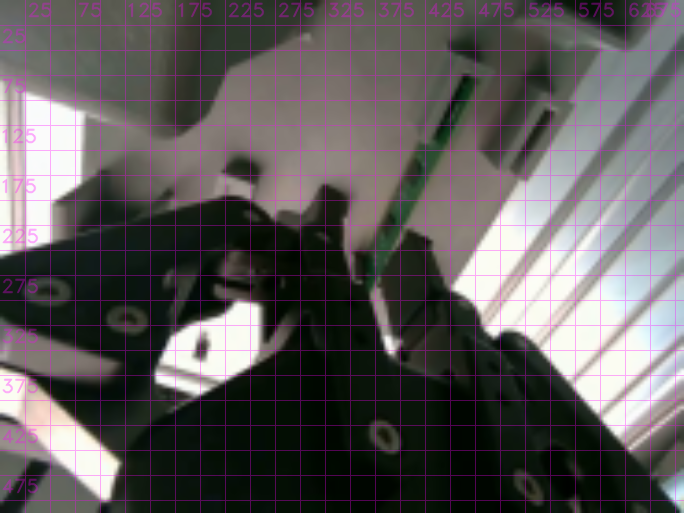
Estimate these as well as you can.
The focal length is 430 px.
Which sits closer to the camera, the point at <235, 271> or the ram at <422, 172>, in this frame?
the point at <235, 271>
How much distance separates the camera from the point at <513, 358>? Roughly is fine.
roughly 11 centimeters
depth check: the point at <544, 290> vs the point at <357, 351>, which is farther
the point at <544, 290>
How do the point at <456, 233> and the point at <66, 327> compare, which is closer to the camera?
the point at <66, 327>
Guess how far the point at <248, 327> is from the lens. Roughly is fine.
roughly 27 centimeters
